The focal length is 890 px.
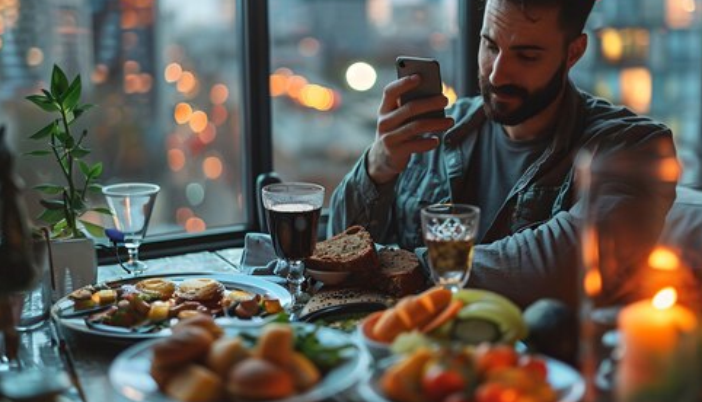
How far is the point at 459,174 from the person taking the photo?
2.13m

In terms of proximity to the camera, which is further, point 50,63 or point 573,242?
point 50,63

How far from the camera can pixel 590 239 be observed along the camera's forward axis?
990 mm

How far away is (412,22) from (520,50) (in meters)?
0.72

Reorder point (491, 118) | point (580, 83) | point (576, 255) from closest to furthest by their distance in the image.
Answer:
point (576, 255), point (491, 118), point (580, 83)

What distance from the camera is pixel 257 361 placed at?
1.07 metres

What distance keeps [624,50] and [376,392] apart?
7.79 feet

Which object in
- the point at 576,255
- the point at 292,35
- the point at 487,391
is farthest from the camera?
the point at 292,35

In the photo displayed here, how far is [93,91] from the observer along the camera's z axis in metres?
2.30

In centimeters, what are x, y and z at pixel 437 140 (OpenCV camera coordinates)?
(19, -13, 195)

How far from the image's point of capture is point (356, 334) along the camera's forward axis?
1.36 meters

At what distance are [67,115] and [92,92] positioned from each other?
357 mm

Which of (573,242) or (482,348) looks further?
(573,242)

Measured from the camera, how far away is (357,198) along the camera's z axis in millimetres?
2063

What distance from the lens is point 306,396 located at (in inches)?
41.5

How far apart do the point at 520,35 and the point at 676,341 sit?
1.18m

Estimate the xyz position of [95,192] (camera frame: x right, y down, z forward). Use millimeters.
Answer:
(-539, -17, 1885)

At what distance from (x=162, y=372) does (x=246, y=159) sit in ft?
4.54

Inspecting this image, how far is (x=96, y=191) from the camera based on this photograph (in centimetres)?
186

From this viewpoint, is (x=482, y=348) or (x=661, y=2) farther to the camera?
(x=661, y=2)

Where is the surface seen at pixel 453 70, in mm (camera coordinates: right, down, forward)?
(312, -395, 2689)

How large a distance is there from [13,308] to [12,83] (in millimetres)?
960

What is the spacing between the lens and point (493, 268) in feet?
5.38
